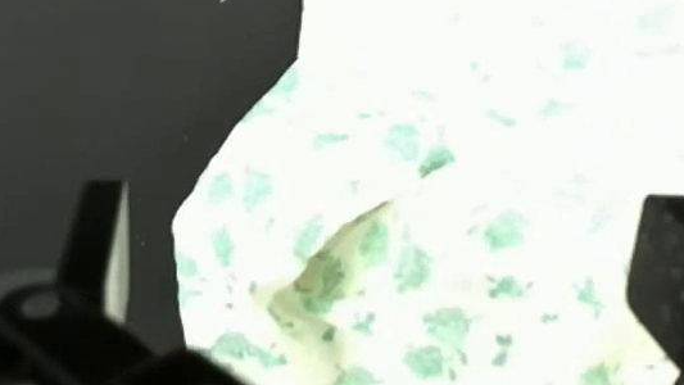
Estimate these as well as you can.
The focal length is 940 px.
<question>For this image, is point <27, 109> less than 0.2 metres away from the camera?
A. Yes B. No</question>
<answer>B.</answer>
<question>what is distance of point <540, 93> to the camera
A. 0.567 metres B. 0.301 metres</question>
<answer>B.</answer>
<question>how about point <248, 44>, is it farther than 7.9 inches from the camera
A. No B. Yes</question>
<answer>B.</answer>
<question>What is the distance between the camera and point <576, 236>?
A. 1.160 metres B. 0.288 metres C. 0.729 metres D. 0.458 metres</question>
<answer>B.</answer>
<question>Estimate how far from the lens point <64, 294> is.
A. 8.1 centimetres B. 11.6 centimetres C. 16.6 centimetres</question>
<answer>B.</answer>
